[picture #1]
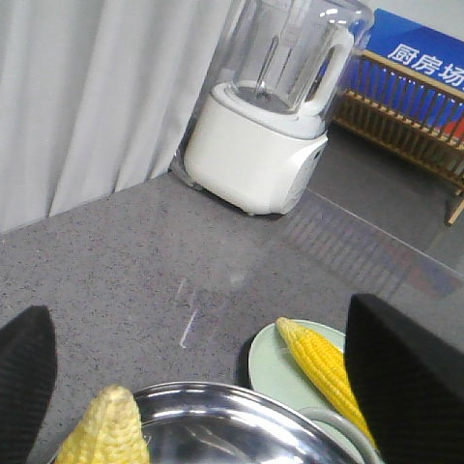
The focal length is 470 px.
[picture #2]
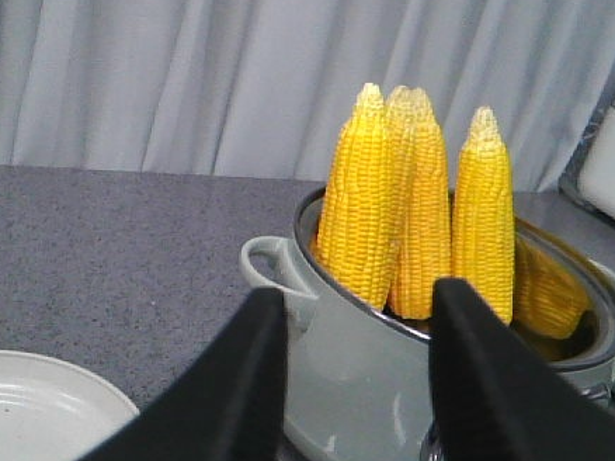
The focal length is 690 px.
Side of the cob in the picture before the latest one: left.
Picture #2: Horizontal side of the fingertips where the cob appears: right
